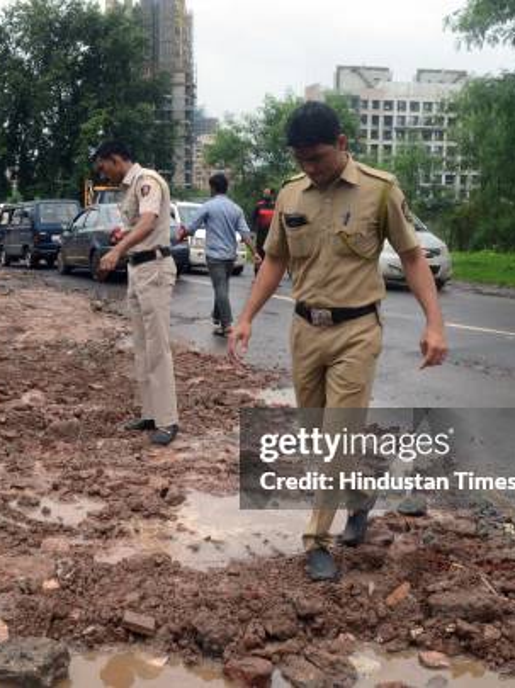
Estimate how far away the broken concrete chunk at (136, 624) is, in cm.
333.2
